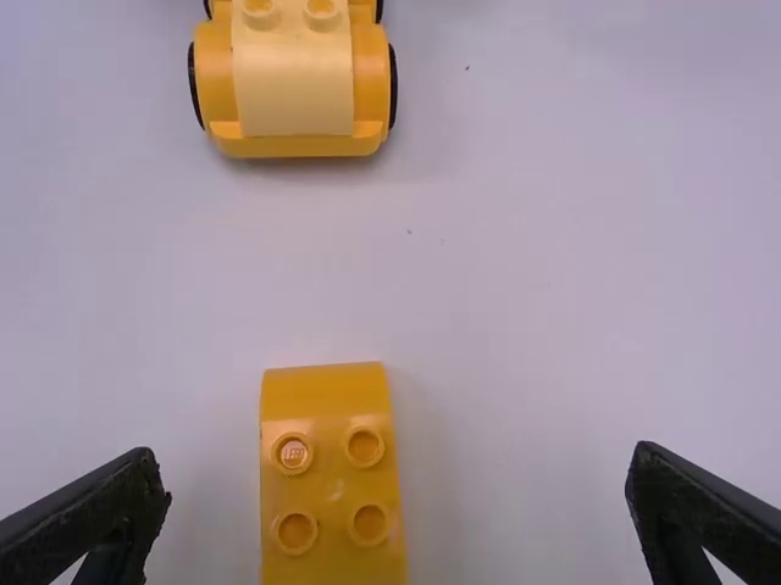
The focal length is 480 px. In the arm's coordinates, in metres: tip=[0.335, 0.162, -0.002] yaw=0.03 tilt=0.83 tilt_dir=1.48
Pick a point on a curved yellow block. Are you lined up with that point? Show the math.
Curved yellow block: at (327, 477)
Where the gripper would land if lowered straight down: (388, 474)
Error right in the image ≈ -0.014 m
Error up in the image ≈ 0.000 m
Image right, in the arm's axes = (cos(yaw), sin(yaw)) = (cos(0.03), sin(0.03)) = (1.000, 0.030)
Image up, in the arm's axes = (-sin(yaw), cos(yaw)) = (-0.030, 1.000)
Move = error right × image right + error up × image up = -0.014 × (1.000, 0.030) + 0.000 × (-0.030, 1.000) = (-0.014, 0.000) m
New position = tip + move = (0.335, 0.162) + (-0.014, 0.000) = (0.321, 0.162) m
Distance to move = √((-0.014)² + 0.000²) = 0.014 m
Lined up (within 0.02 m)? 0.014 < 0.02, so yes
